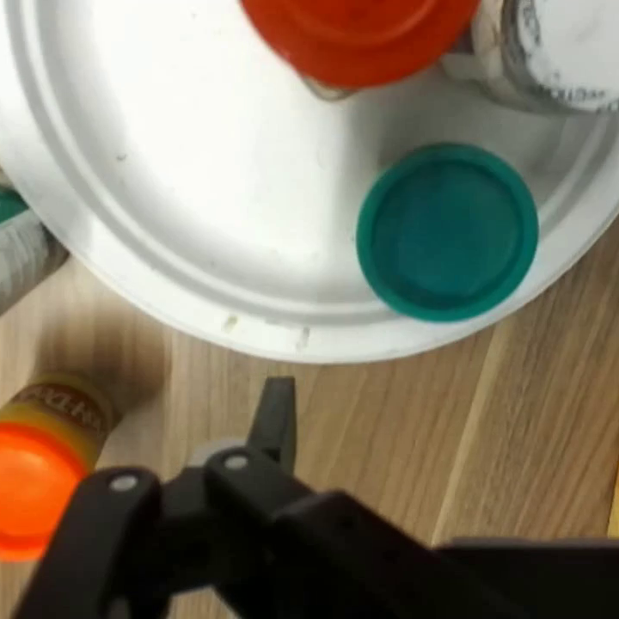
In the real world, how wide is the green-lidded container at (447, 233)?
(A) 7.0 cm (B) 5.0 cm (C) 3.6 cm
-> B
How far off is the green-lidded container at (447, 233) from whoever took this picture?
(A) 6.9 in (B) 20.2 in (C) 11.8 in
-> A
